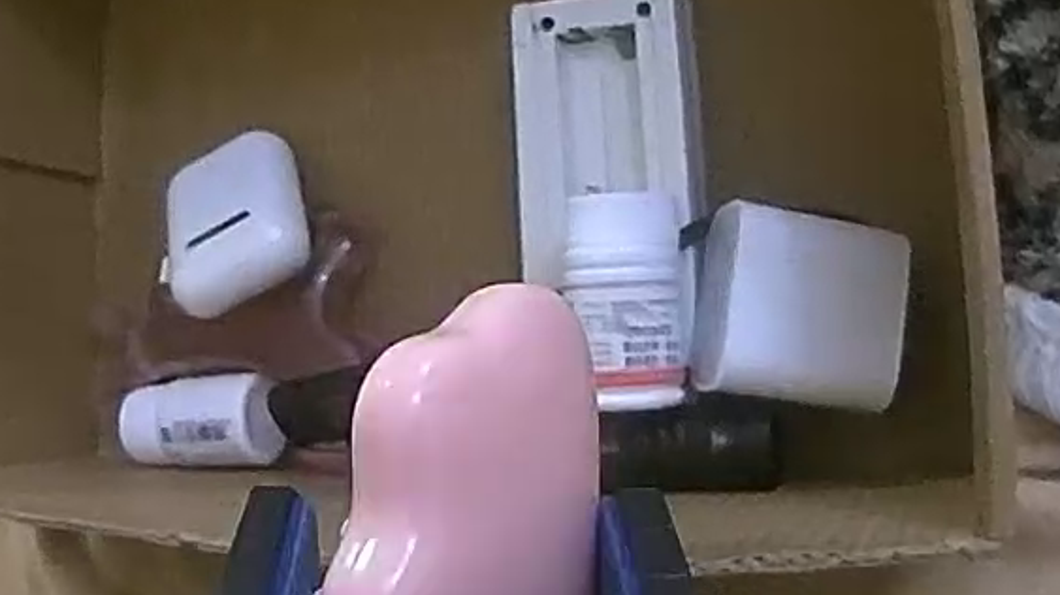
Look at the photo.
Input: Would a stick that only spans the distance from the camera to the smaller white bottle seen at (x=192, y=420) be long enough to touch the pink rounded toy seen at (x=462, y=548) from the camera?
[A] no
[B] yes
Output: [B] yes
Input: Poking the red label seen at (x=642, y=379) so it drifts away from the smaller white bottle seen at (x=192, y=420): right or left side, as the camera sees it?
[A] right
[B] left
Output: [B] left
Input: Moving sideways, through which edge could the white earbud case seen at (x=236, y=223) leave the frame only after the longer trip: right or left?
[A] left
[B] right
Output: [B] right
Input: If the photo is flipped horizontally, on which side of the smaller white bottle seen at (x=192, y=420) would the pink rounded toy seen at (x=462, y=548) appear: left or right?
[A] right
[B] left
Output: [B] left
Input: Were this image turned on its side clockwise, would the dark cylinder seen at (x=706, y=449) be shown above or below the pink rounded toy seen at (x=462, y=548)?
[A] above
[B] below
Output: [B] below
